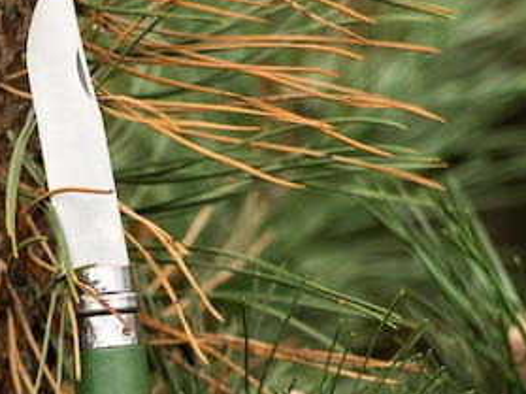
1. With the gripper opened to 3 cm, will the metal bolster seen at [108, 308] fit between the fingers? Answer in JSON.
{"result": true}
